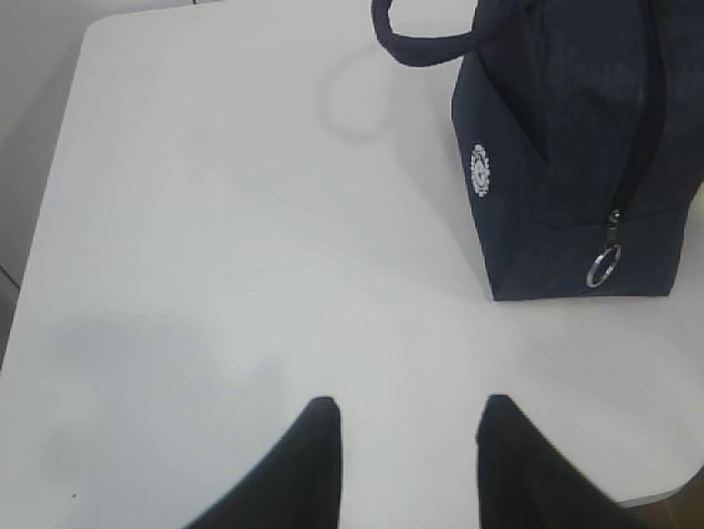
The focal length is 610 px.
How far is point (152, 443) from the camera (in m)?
0.372
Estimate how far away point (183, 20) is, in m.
0.650
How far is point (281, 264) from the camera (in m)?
0.450
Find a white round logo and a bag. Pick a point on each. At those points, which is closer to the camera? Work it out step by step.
White round logo: pixel (479, 162), depth ≈ 40.0 cm
Bag: pixel (598, 108), depth ≈ 29.6 cm
Comparison: 29.6 < 40.0
Closer to the camera: bag
